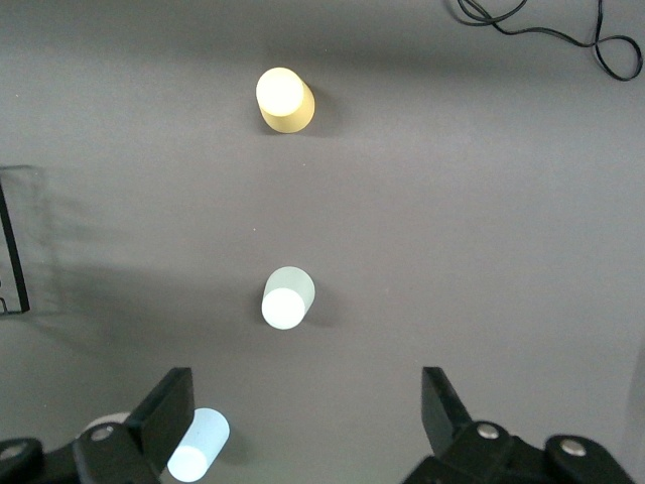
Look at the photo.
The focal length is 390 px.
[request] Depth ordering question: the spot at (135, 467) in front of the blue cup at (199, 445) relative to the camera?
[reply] Yes.
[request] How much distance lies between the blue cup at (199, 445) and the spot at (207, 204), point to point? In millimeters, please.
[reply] 344 millimeters.
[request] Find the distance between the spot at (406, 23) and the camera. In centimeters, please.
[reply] 52.8 centimeters.
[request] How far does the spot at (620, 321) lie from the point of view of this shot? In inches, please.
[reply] 23.1 inches.
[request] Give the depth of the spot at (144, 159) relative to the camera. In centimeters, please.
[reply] 56.2 centimeters.
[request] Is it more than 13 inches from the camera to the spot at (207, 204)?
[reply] Yes.
